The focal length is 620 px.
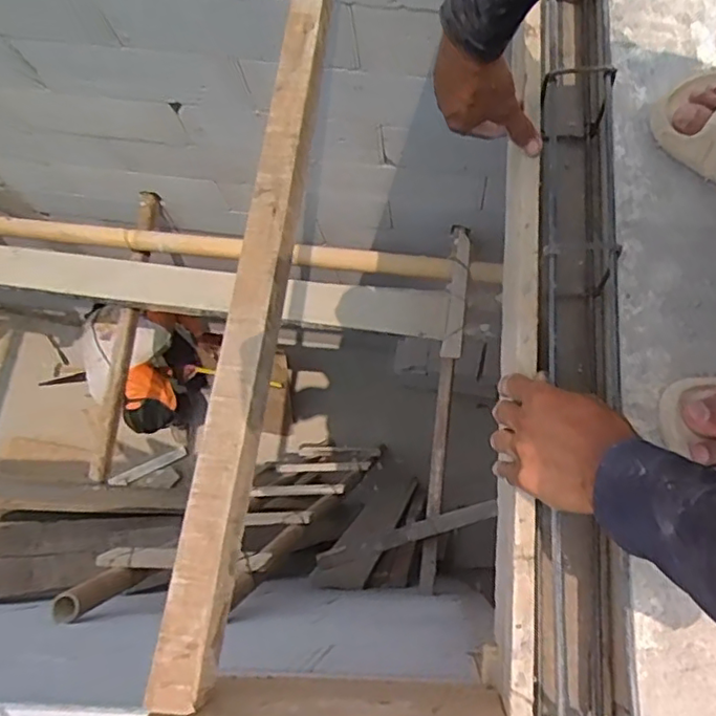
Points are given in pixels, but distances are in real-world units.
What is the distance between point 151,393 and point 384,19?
2.022m

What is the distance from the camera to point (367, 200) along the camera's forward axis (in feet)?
6.997

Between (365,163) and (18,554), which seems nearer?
(18,554)

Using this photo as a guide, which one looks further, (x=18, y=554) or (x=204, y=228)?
(x=204, y=228)

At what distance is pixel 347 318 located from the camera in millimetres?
2010

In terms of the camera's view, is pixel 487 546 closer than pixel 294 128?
No

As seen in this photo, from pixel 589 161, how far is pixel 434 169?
110.7 cm

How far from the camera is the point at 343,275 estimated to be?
2159 millimetres

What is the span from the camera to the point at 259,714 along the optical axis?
52.5 cm

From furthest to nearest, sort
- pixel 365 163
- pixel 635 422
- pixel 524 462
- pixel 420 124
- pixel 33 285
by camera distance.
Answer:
pixel 33 285, pixel 365 163, pixel 420 124, pixel 635 422, pixel 524 462

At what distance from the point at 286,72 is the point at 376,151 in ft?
3.778

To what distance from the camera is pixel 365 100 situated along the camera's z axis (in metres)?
1.565

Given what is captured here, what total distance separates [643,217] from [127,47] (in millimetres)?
1488

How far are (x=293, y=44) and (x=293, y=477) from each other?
7.243 ft

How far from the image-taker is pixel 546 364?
0.550 m

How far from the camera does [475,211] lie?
6.529 feet

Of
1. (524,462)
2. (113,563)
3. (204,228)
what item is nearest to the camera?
(524,462)

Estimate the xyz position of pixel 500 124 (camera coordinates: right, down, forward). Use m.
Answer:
(0.139, -0.227, 0.576)

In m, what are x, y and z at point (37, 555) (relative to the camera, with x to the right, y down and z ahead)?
(-0.747, 0.456, 1.607)

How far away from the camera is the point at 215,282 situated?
7.251ft

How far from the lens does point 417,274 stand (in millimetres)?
2077

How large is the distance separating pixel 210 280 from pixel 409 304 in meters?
0.718

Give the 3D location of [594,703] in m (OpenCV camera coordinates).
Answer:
(0.210, 0.300, 0.554)
